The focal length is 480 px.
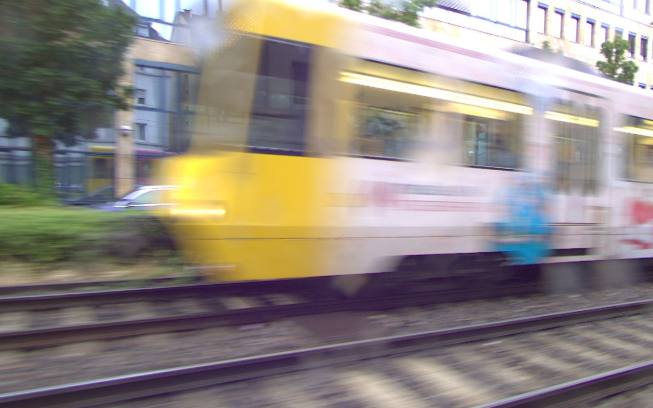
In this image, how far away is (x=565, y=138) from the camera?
7.36 m

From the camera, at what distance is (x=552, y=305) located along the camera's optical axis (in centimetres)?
672

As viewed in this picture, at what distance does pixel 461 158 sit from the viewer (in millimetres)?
6307

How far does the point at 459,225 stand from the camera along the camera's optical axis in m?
6.35

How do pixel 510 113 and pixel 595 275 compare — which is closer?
pixel 595 275

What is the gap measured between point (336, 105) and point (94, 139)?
595 inches

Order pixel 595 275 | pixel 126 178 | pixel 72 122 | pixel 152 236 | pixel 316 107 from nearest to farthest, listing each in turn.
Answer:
pixel 316 107
pixel 152 236
pixel 595 275
pixel 72 122
pixel 126 178

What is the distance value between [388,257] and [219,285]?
2.56m

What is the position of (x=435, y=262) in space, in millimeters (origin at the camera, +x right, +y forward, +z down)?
(1474, 6406, 753)

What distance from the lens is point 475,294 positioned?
23.9ft

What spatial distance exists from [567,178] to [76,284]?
294 inches

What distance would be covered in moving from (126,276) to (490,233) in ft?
17.2

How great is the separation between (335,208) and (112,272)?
3.79 m

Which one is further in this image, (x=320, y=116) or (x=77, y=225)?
(x=77, y=225)

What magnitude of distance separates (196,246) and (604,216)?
668 centimetres

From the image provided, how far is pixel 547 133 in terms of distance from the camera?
7.42 m

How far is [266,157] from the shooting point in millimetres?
5228

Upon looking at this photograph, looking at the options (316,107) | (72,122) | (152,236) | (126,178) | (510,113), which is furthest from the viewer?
(126,178)

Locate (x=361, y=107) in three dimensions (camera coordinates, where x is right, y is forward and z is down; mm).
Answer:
(411, 5550, -1077)

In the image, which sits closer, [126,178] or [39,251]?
[39,251]

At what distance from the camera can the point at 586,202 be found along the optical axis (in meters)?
7.68

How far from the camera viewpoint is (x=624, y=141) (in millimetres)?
8203

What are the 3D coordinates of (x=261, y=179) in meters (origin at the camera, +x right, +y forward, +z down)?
(-0.71, 5.29, -0.26)
